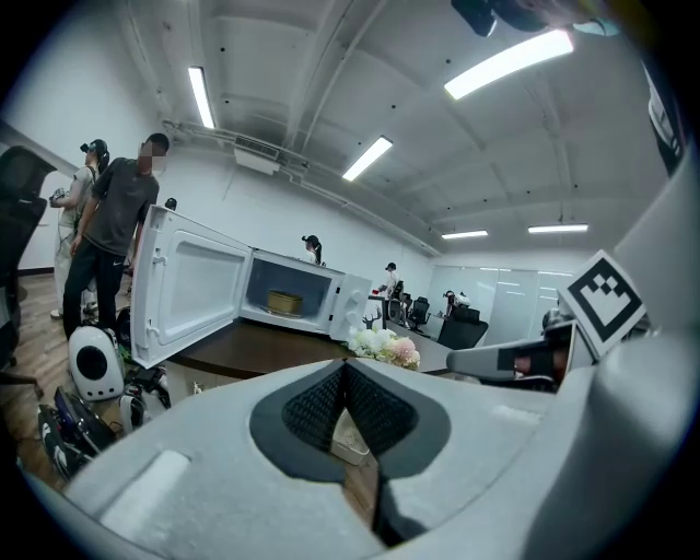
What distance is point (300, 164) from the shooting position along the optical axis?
3.152 m

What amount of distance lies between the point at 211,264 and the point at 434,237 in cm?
596.6

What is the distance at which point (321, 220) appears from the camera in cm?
396.4

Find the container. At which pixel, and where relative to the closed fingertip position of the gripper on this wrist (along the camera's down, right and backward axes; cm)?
(286, 302), offset (3.9, -24.7, -48.9)

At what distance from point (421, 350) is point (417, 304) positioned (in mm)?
4628

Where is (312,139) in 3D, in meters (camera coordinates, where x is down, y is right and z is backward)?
(-2.971, -0.785, -2.869)

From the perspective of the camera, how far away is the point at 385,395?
6.8 cm

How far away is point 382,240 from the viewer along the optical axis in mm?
4742

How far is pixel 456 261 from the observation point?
4.784 metres

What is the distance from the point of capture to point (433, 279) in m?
5.421

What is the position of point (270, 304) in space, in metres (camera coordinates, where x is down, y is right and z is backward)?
(0.101, -0.300, -0.593)

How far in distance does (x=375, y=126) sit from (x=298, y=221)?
8.547 ft

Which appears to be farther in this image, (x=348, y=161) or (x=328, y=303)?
(x=348, y=161)

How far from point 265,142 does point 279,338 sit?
3.587 m

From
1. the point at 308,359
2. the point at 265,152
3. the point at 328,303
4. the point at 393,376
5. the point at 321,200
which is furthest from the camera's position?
the point at 321,200

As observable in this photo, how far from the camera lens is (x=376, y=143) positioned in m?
1.892

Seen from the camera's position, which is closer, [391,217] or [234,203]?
[234,203]

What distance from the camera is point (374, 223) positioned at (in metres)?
4.584
